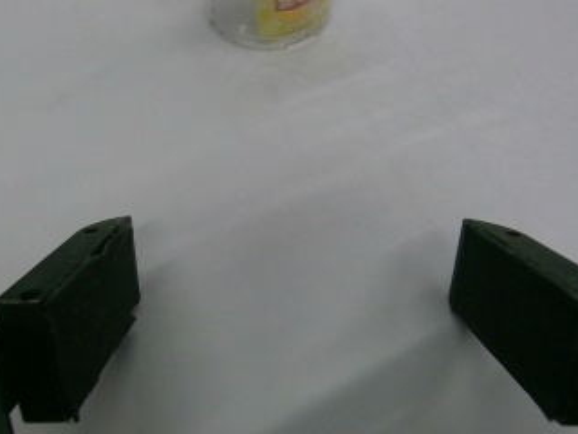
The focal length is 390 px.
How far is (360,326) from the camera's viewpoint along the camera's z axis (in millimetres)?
104

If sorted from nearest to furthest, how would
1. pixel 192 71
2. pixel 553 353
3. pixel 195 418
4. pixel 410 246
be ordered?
pixel 553 353
pixel 195 418
pixel 410 246
pixel 192 71

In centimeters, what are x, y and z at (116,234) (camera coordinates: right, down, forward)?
(-3.7, 0.4, 8.0)

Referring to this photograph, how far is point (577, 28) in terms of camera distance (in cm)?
16.5

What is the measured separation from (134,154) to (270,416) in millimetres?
87

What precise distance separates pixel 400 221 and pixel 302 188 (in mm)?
30

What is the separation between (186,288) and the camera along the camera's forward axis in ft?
0.344

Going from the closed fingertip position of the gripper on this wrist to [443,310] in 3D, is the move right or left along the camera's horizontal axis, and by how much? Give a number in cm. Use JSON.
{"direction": "right", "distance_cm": 4.1}

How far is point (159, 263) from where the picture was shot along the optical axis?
10.7 centimetres

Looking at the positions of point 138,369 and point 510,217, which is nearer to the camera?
point 138,369

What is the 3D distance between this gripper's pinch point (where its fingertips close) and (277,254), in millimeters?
5

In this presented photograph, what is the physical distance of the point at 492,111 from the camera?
142 mm

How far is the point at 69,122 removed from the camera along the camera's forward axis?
0.128 m

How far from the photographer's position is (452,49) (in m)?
0.155

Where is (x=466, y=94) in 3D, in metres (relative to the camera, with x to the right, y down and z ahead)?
(0.063, -0.043, 0.145)

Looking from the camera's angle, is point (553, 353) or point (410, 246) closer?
point (553, 353)

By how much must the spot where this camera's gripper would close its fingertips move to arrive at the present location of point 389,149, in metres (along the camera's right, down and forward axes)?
(0.032, -0.030, 0.017)

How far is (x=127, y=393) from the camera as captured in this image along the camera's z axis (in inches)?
3.61

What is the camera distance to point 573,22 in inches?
6.54

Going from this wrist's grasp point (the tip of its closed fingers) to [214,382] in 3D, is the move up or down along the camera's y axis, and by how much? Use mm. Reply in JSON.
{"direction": "down", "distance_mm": 33}

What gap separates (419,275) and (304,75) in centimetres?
8.2

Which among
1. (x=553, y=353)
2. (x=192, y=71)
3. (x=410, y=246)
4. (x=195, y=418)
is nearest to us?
(x=553, y=353)

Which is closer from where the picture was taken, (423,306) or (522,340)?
(522,340)

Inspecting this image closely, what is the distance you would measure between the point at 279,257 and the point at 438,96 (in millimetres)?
84

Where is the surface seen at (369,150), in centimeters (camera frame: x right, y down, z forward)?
(2.6, -2.1, 13.0)
